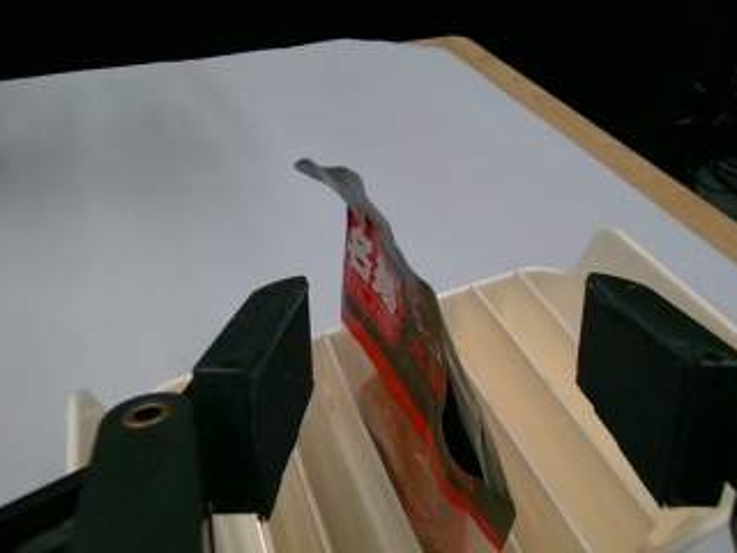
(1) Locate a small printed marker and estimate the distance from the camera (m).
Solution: no small printed marker in this image
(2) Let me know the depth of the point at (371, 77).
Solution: 0.550 m
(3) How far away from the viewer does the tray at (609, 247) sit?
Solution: 0.233 m
